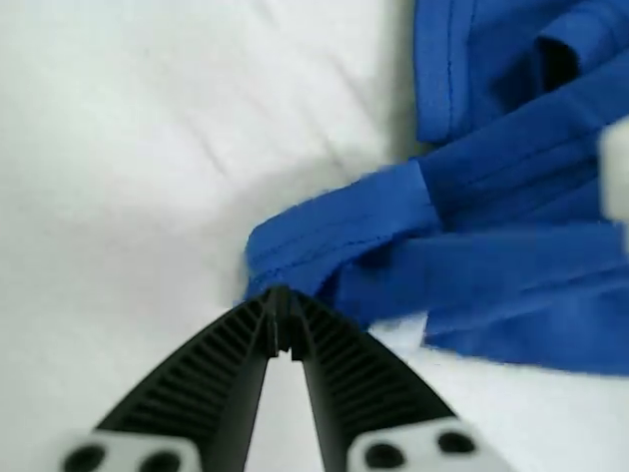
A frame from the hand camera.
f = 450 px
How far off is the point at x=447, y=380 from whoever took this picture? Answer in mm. 181
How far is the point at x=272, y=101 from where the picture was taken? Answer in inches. 5.7
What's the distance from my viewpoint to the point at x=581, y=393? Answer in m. 0.181
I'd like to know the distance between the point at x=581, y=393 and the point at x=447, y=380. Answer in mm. 54
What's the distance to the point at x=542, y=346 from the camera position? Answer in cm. 16.6
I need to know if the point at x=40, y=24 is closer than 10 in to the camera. Yes
